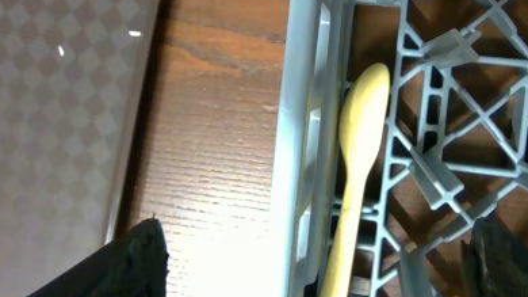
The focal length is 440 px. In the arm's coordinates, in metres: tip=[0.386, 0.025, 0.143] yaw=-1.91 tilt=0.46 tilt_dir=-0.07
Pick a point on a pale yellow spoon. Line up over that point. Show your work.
Pale yellow spoon: at (360, 129)
Where the gripper would land: (343, 170)
Offset right in the picture ~ 0.009 m
Offset up in the picture ~ 0.020 m
Picture right, in the arm's axes = (cos(yaw), sin(yaw)) = (cos(-1.91), sin(-1.91)) = (-0.333, -0.943)
Picture up, in the arm's axes = (-sin(yaw), cos(yaw)) = (0.943, -0.333)
Move = offset right * picture right + offset up * picture up = 0.009 * (-0.333, -0.943) + 0.020 * (0.943, -0.333) = (0.016, -0.015) m
New position = tip + move = (0.386, 0.025) + (0.016, -0.015) = (0.402, 0.010) m
Length of the move = sqrt(0.016**2 + (-0.015)**2) = 0.022 m
Lined up before moving (within 0.02 m)? 0.022 >= 0.02, so no
